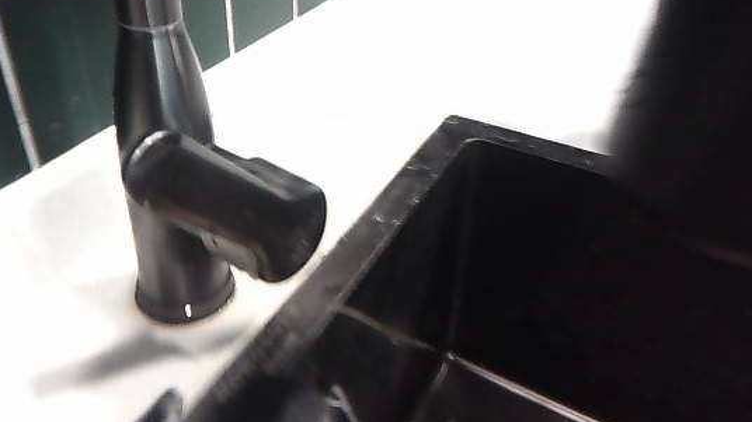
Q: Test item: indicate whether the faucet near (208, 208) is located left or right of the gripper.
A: Left
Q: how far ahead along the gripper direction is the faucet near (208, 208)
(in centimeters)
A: 9.5cm
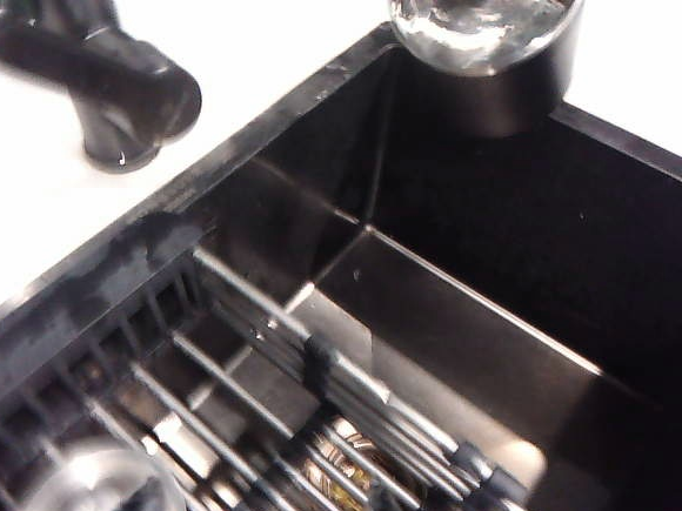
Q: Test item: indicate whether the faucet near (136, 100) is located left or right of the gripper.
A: Left
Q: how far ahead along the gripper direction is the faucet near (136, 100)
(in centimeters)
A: 18.7cm
